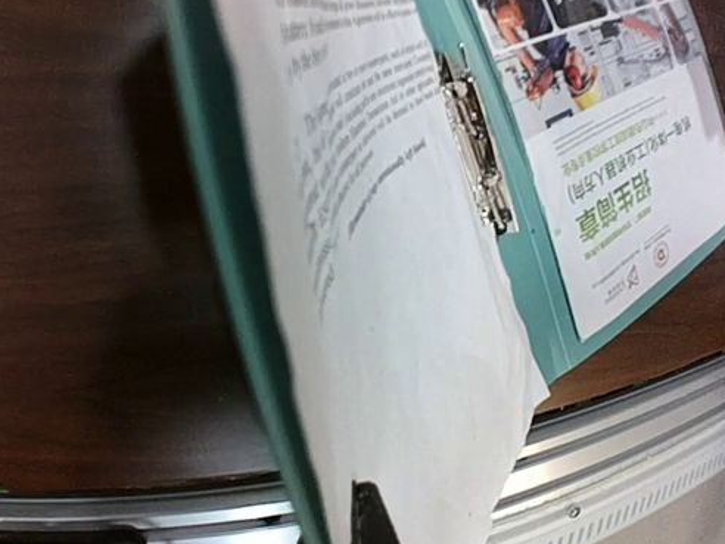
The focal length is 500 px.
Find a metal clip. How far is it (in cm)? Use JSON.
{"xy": [460, 93], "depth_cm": 25.2}
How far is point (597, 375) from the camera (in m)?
0.307
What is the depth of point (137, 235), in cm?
21.9
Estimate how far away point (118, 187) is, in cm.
21.4
